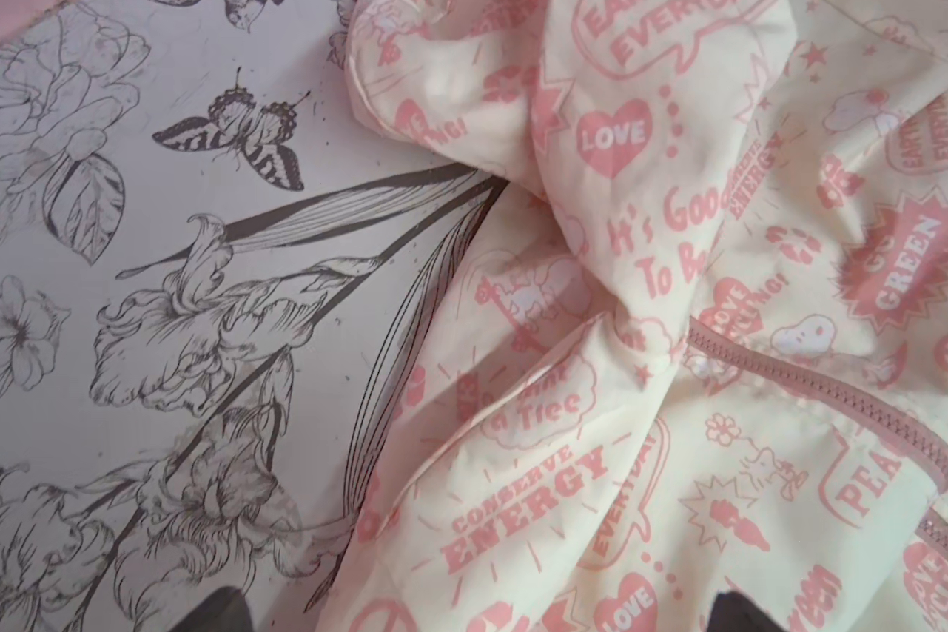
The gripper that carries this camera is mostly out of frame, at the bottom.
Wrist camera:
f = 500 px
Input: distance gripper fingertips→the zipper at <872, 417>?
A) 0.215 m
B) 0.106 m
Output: A)
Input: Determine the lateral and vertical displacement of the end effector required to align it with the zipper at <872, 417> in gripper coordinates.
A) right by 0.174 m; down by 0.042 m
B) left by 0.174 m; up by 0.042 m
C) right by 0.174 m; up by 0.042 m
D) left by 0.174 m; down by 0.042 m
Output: A)
